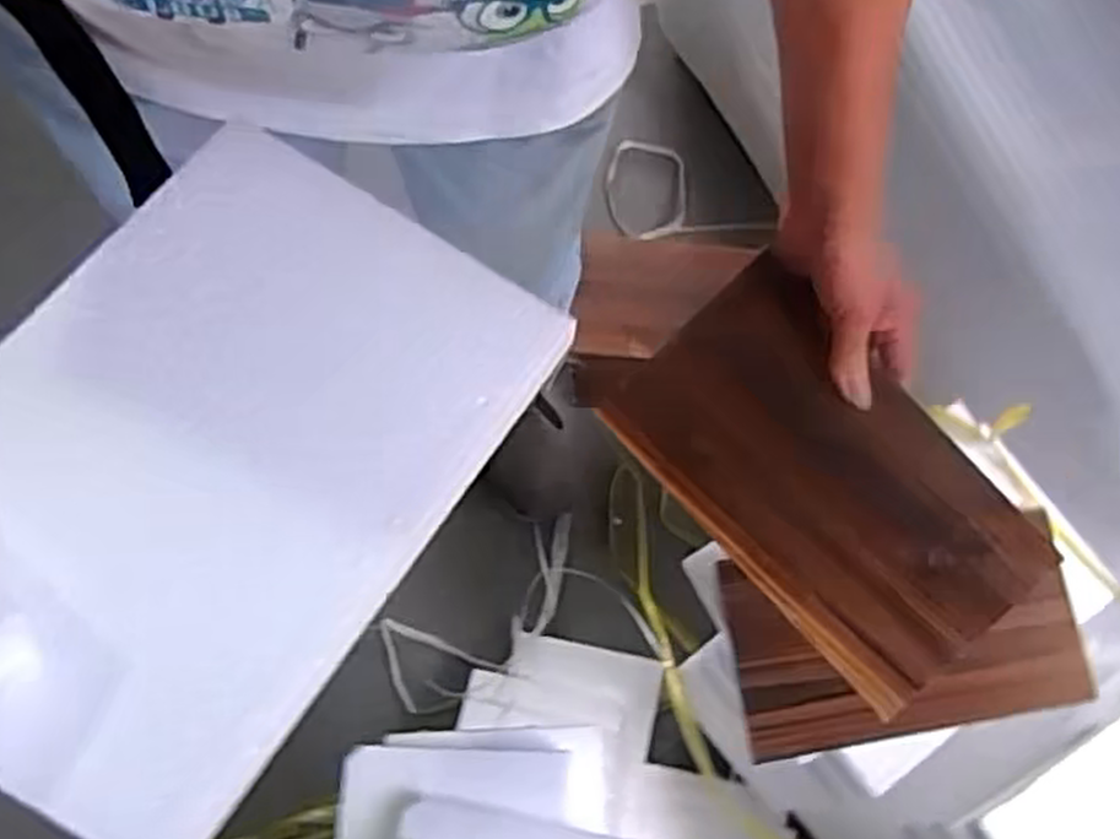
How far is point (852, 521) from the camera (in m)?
0.582
